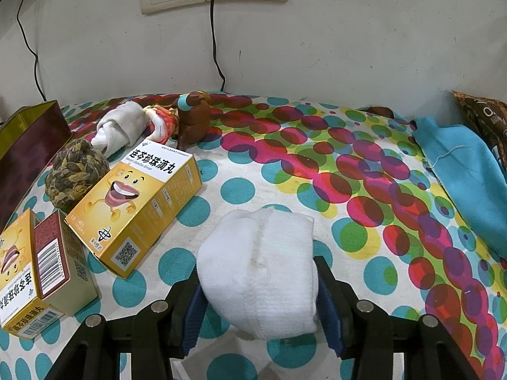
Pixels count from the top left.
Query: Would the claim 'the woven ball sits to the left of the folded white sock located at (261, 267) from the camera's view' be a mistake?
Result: No
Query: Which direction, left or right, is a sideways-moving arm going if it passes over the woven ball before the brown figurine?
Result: Right
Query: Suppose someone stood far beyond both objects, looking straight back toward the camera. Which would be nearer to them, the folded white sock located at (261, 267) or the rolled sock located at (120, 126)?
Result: The rolled sock
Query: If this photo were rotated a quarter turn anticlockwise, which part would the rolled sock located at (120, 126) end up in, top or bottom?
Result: Bottom
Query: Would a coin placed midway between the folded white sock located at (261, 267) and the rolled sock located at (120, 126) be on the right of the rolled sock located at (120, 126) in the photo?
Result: Yes
